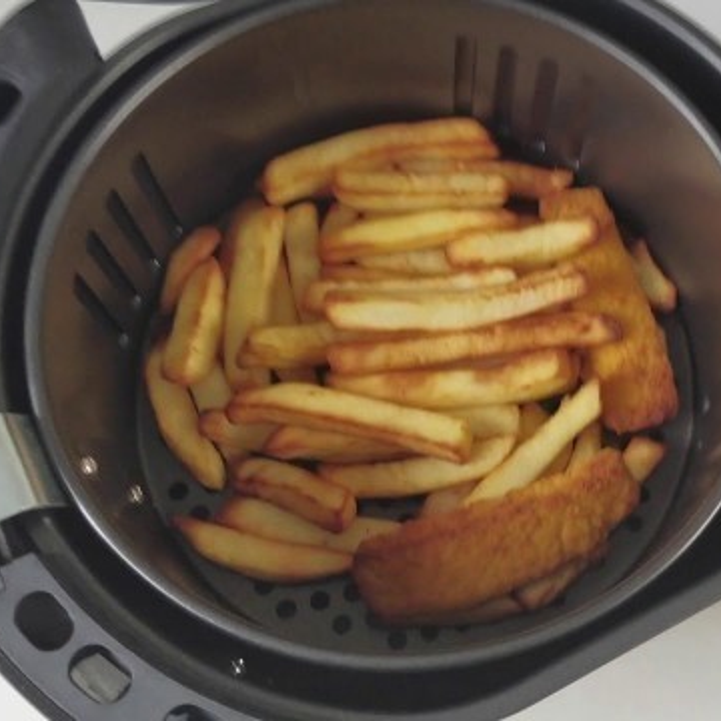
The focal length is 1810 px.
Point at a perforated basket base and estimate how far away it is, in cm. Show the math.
Position in the image: (345, 601)
Opposite edges: (201, 573), (665, 513)
Span in pixels = sqrt((665 - 201)**2 + (573 - 513)**2) = 468 px
Actual span ~ 14.9 cm
Depth = focal length * actual span / span in pixels = 1810 * 14.9 / 468 = 57.6 cm
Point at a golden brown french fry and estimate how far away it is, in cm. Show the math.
Position in the image: (473, 343)
Opposite edges: (329, 361), (615, 325)
Span in pixels = sqrt((615 - 329)**2 + (361 - 325)**2) = 288 px
Actual span ~ 9.0 cm
Depth = focal length * actual span / span in pixels = 1810 * 9.0 / 288 = 56.6 cm
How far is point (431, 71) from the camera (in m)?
0.599
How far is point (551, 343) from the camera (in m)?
0.568
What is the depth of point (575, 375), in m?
0.585
